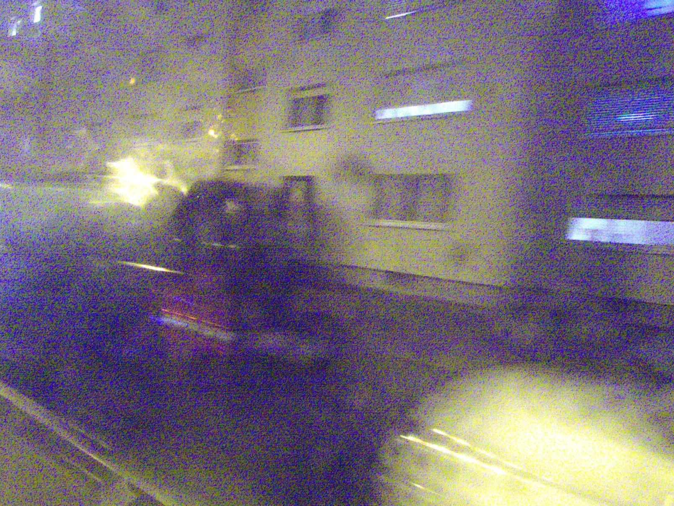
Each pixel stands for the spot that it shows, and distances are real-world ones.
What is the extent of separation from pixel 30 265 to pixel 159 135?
16.7m

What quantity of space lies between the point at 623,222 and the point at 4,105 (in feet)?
128

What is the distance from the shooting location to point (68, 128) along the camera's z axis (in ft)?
81.0

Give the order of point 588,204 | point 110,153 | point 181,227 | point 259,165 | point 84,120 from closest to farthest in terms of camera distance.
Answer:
point 181,227
point 588,204
point 259,165
point 110,153
point 84,120

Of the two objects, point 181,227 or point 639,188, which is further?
point 639,188

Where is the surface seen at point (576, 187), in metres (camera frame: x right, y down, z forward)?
(6.37, -1.67, 10.87)

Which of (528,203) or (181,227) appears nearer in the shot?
(181,227)

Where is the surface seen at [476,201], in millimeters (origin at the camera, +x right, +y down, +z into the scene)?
(3356, -1178, 9905)

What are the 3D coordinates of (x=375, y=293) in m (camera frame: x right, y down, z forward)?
(0.95, 0.97, 10.27)

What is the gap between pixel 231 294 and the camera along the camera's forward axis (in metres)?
2.40

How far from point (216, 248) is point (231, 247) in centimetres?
10

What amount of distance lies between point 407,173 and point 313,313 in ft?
28.2

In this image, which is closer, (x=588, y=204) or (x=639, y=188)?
(x=639, y=188)

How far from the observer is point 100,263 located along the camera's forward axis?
2.81 meters

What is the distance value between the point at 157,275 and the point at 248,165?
13767mm

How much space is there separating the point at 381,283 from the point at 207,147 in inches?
362

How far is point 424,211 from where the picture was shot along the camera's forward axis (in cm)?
1147

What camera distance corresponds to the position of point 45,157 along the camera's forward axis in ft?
89.4

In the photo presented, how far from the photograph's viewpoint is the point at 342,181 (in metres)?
12.4

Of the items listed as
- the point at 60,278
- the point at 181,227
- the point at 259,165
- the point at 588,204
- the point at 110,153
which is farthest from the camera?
the point at 110,153

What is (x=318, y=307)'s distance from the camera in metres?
3.35

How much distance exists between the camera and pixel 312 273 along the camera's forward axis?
314 cm

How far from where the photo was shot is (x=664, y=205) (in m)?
9.86
